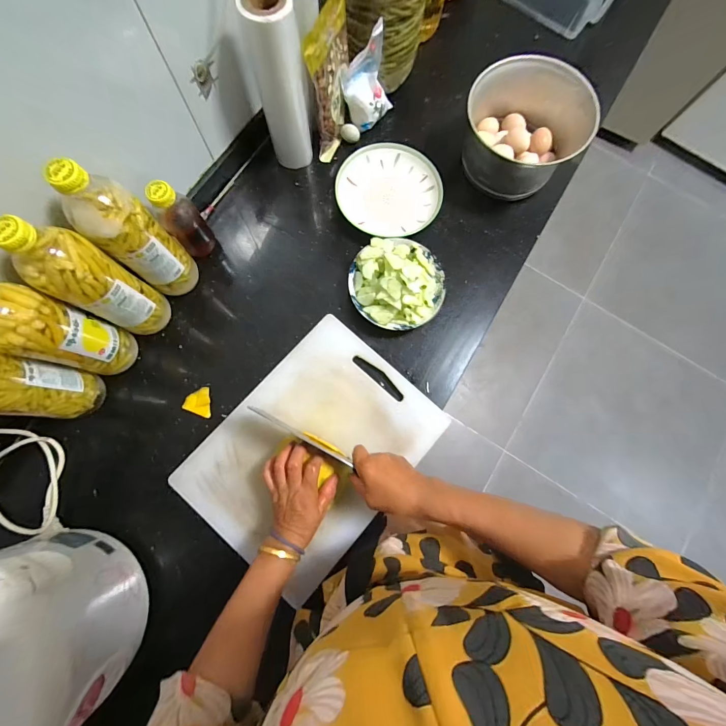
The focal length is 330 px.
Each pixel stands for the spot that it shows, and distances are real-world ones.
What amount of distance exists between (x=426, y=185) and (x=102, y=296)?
578mm

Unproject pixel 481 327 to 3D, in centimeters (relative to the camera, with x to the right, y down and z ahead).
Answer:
(22.0, -6.5, 61.4)

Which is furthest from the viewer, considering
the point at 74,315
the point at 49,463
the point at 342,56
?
the point at 342,56

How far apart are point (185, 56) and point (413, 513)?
0.691m

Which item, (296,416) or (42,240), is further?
(296,416)

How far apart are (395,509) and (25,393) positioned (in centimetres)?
49.3

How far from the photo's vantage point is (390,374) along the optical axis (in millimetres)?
588

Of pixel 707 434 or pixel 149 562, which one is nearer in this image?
pixel 149 562

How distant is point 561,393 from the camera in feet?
4.725

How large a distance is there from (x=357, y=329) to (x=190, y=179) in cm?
40.1

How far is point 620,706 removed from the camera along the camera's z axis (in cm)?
15.4

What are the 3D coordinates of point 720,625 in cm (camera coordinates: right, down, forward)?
(23.3, 17.1, 21.6)

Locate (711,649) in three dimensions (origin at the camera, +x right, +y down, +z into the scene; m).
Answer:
(0.201, 0.166, 0.192)

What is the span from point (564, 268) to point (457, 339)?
1.299 meters

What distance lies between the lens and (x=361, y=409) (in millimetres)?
569

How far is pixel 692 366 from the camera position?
1.275 meters

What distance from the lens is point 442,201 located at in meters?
0.627

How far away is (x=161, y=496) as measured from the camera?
535mm

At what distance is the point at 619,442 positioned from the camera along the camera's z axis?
1.370 m

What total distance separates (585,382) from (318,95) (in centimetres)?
143.1

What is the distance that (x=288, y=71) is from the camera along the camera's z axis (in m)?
0.499

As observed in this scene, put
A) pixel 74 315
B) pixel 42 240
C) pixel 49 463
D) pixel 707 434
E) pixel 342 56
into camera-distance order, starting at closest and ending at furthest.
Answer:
pixel 42 240 < pixel 74 315 < pixel 49 463 < pixel 342 56 < pixel 707 434

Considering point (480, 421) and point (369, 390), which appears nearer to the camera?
point (369, 390)
